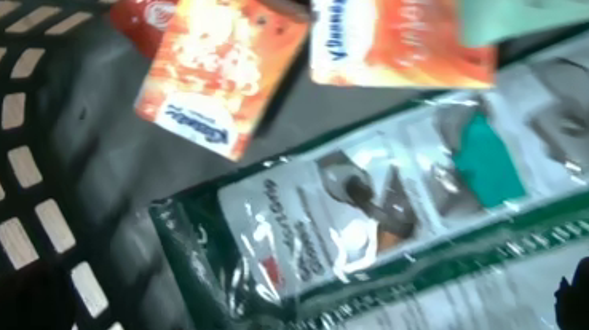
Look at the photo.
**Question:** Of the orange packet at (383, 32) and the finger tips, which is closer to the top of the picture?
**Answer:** the orange packet at (383, 32)

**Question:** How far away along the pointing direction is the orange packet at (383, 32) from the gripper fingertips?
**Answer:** ~13.2 cm

